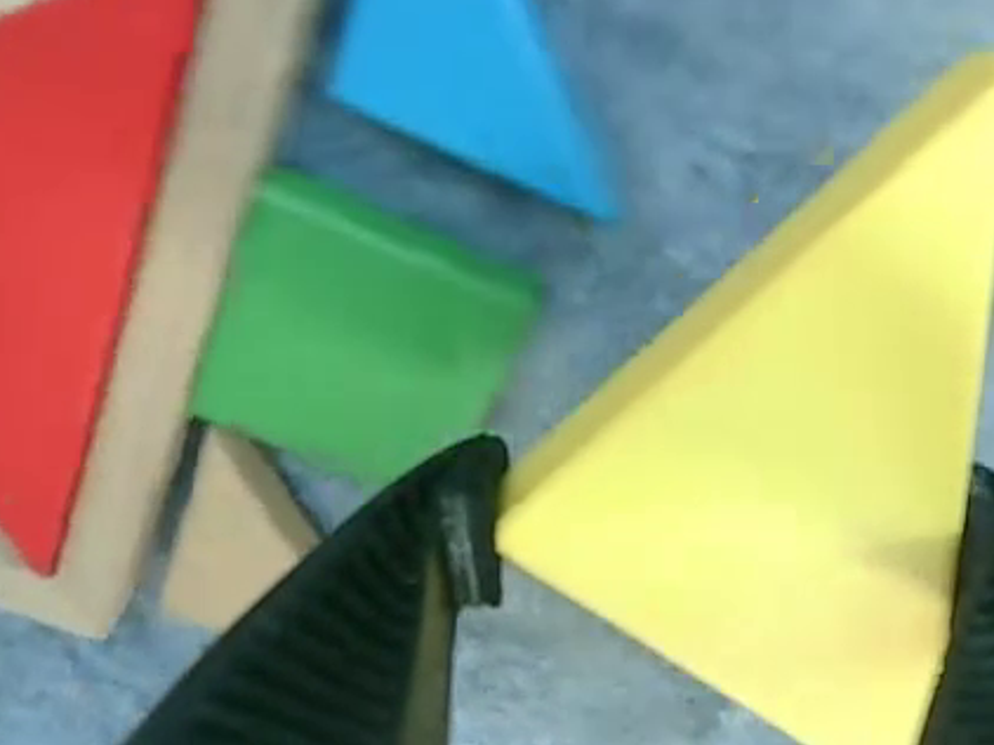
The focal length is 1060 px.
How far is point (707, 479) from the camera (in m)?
0.104
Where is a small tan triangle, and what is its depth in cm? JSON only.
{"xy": [243, 531], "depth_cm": 14.5}
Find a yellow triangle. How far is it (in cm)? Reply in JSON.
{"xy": [752, 500], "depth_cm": 10.4}
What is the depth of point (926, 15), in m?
0.121
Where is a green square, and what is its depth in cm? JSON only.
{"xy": [363, 347], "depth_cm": 13.1}
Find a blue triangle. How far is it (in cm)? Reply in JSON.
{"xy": [444, 60], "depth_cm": 11.5}
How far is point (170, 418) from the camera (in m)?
0.137
